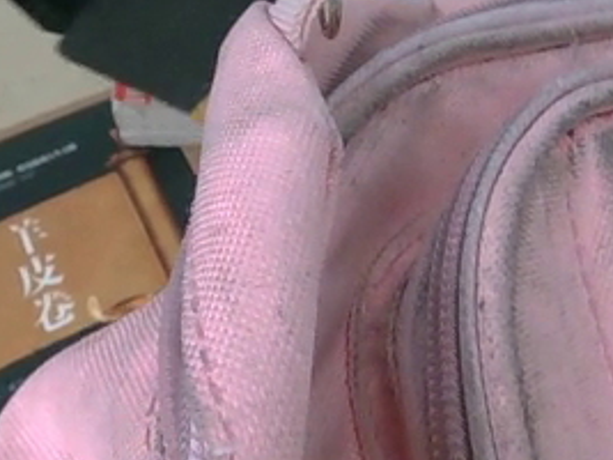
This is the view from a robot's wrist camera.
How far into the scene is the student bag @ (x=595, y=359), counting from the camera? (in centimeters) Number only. 17.2
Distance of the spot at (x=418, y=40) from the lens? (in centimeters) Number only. 17.2
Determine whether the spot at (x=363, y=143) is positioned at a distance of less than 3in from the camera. nope
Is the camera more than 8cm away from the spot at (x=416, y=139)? yep
